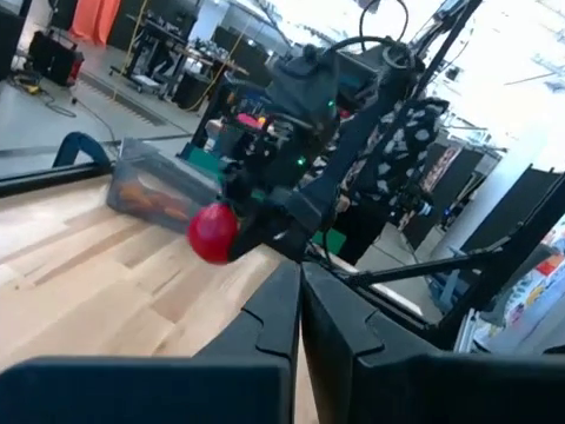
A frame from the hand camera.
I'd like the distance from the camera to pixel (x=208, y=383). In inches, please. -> 1.4 inches.
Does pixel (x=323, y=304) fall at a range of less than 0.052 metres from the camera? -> No.
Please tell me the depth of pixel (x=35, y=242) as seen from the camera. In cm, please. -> 42.8 centimetres.
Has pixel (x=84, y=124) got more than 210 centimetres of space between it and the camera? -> Yes.
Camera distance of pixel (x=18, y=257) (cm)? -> 39.2 centimetres.
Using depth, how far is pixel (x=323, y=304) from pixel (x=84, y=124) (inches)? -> 148.4 inches.
